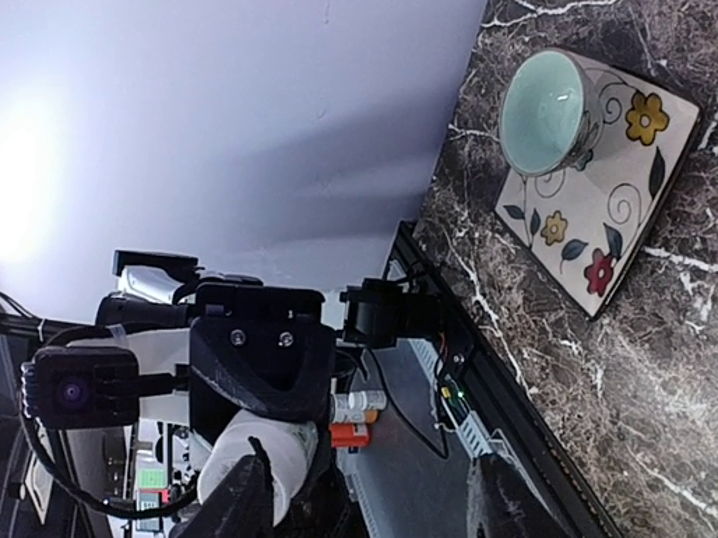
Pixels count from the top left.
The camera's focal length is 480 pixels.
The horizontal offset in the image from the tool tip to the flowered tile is 20.0 centimetres to the right.
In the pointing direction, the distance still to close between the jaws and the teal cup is 36.9 centimetres.
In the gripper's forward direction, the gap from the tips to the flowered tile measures 32.6 centimetres.
